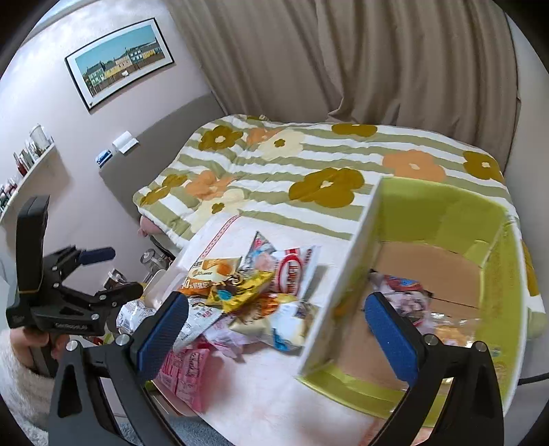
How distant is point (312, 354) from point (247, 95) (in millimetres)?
1797

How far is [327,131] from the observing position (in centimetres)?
107.2

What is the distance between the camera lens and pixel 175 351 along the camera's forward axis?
26.1cm

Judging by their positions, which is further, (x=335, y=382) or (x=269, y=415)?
(x=269, y=415)

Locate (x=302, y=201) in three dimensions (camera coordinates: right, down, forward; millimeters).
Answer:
(102, -124, 769)

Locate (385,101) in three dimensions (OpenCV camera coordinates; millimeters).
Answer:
(681, -821, 966)

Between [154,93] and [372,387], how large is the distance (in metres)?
1.823

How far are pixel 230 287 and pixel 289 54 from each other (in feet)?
4.738

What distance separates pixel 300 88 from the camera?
3.911ft

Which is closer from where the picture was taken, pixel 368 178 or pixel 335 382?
pixel 335 382

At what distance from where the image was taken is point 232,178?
3.445ft

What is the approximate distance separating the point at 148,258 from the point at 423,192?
1498 millimetres

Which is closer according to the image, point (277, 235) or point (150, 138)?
point (277, 235)

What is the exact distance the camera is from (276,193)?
83.8 cm

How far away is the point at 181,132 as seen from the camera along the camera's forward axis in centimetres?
130.7

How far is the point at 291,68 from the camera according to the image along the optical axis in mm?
1083

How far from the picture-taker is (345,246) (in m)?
0.390
